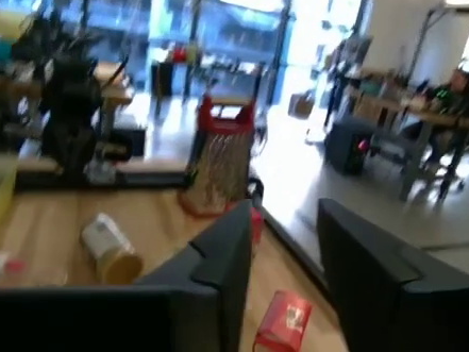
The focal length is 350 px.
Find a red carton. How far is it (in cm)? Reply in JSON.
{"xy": [287, 315], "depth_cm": 31.7}
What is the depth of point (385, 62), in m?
4.56
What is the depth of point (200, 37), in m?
4.32
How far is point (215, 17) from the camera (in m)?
4.28
